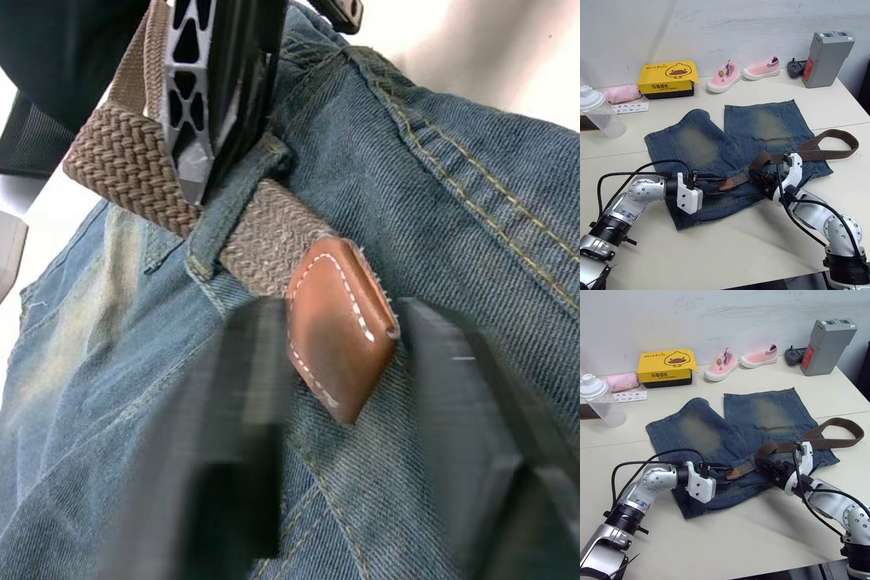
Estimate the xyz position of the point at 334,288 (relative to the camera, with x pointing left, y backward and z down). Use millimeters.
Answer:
(-9, -98, 0)

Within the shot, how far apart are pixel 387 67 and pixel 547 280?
95mm

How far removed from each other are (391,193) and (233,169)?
0.055 m

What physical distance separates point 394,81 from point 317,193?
45 millimetres

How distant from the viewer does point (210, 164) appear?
0.145m

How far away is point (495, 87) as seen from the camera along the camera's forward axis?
133mm

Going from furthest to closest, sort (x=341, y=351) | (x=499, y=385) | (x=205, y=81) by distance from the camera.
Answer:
(x=205, y=81) → (x=341, y=351) → (x=499, y=385)

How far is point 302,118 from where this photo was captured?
0.160 m

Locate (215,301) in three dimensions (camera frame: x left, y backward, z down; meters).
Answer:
(0.024, -0.157, 0.004)

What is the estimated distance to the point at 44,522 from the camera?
17.6 cm

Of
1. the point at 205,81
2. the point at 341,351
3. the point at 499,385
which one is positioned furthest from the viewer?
the point at 205,81

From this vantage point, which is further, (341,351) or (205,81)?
(205,81)

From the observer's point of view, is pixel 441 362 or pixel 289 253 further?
pixel 289 253

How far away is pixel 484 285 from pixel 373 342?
1.28 inches

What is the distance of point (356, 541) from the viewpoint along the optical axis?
104mm

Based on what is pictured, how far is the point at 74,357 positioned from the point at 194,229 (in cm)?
15.6

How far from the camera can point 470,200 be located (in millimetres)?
111

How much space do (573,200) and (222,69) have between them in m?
0.096

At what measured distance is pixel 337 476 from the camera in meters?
0.106

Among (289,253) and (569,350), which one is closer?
(569,350)

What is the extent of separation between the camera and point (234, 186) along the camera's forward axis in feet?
0.492

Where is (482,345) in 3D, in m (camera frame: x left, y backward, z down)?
(-0.030, -0.072, 0.009)

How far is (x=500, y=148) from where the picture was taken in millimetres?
112
